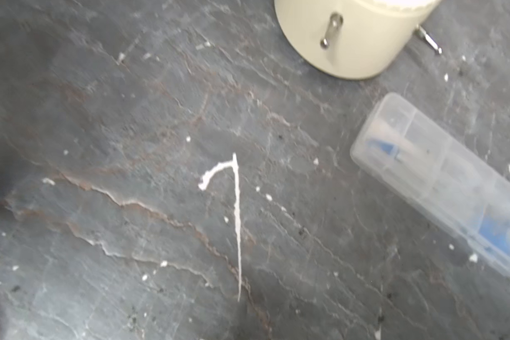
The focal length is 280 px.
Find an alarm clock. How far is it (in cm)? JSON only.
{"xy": [352, 1], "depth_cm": 12.6}
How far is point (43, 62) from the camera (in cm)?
13.9
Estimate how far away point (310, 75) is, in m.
0.171
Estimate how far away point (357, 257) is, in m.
0.155
